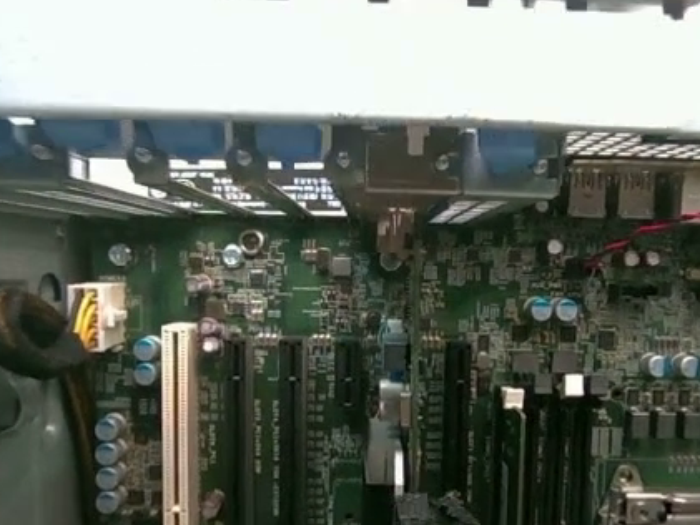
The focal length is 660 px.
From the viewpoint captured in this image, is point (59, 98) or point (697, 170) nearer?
point (59, 98)

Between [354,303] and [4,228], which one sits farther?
[354,303]

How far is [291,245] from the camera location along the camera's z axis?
0.813 ft

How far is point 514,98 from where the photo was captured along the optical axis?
0.095 m

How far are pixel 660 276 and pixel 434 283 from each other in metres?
0.086

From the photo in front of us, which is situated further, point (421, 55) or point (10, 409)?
point (10, 409)

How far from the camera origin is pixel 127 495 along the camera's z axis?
24.7 centimetres

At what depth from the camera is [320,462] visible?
0.808 feet

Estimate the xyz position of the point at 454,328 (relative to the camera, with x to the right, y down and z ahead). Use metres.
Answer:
(0.040, 0.025, 0.245)

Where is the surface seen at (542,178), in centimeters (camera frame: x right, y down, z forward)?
(4.1, -1.8, 13.7)

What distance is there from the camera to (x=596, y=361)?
0.795ft

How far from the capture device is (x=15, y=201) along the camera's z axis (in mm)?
182

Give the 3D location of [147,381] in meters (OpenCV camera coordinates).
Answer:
(-0.074, 0.044, 0.242)

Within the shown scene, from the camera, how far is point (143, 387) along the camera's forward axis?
0.247 m

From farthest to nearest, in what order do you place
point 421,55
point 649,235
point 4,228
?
1. point 649,235
2. point 4,228
3. point 421,55

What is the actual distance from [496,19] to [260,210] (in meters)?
0.151

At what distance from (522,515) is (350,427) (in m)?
0.075

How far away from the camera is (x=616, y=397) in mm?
242

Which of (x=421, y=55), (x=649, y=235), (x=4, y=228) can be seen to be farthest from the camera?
(x=649, y=235)

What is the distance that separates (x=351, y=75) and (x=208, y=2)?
22 mm

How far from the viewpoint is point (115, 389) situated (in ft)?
0.813

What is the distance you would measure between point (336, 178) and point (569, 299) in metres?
0.138

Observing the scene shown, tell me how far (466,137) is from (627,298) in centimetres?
14.0
